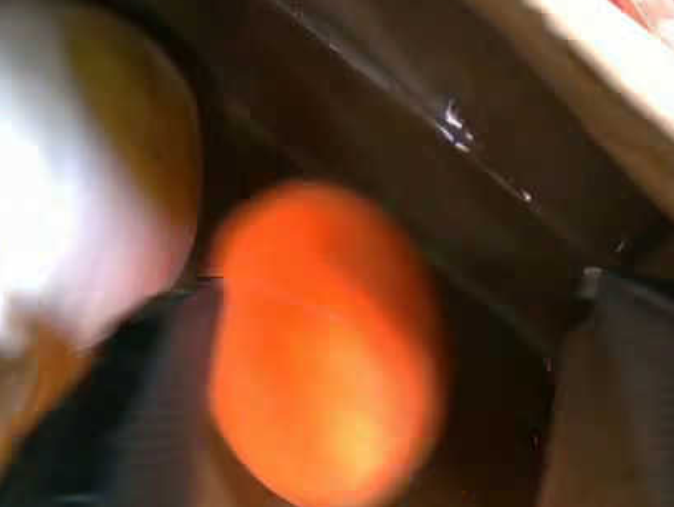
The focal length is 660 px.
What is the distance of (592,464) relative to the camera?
99mm

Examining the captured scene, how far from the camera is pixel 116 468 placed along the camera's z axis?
0.064 m

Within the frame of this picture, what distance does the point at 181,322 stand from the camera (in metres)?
0.087

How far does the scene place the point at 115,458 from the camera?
65 mm

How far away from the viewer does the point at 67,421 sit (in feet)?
0.222
